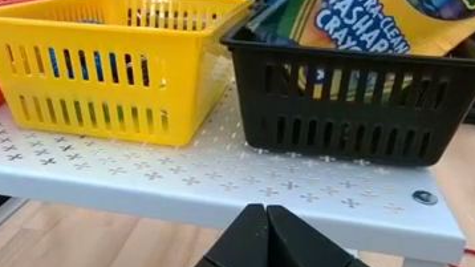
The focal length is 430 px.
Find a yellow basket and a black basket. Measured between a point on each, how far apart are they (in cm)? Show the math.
Yellow basket: at (110, 57), depth ~ 18.2 cm
Black basket: at (381, 126), depth ~ 18.6 cm
Offset in the image plane ~ 12.0 cm
Depth offset = 18.6 - 18.2 = 0.4 cm
Straight-line distance = sqrt(offset in the image plane**2 + depth offset**2) = sqrt(12.0**2 + 0.4**2) = 12.0 cm
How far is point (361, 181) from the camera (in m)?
0.19
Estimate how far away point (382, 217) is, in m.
0.16
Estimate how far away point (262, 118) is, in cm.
19.4
